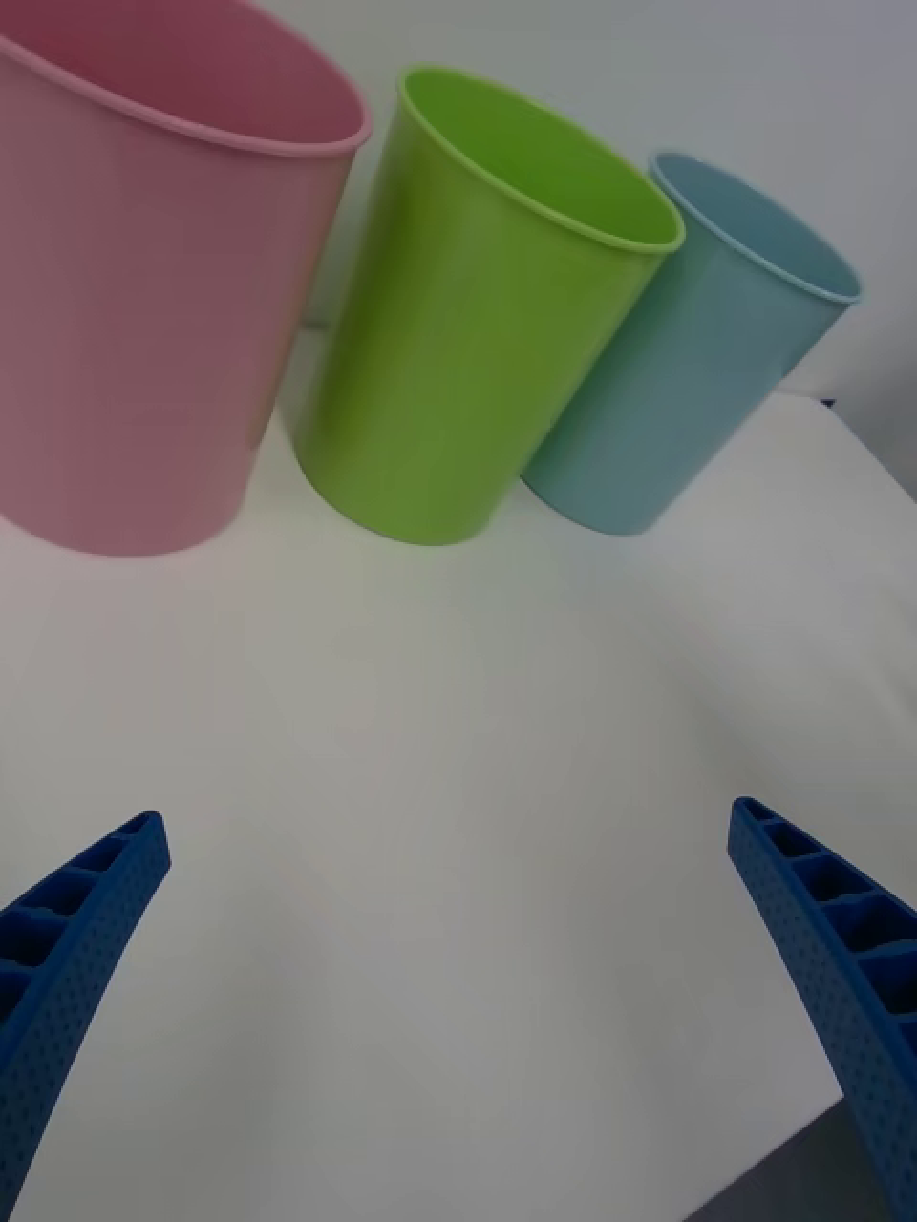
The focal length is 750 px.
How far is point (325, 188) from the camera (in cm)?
29.1
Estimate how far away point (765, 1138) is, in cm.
34.4
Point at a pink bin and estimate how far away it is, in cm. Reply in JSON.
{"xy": [163, 218], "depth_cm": 26.2}
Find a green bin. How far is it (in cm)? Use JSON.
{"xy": [488, 260], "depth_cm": 35.1}
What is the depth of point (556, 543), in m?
0.561
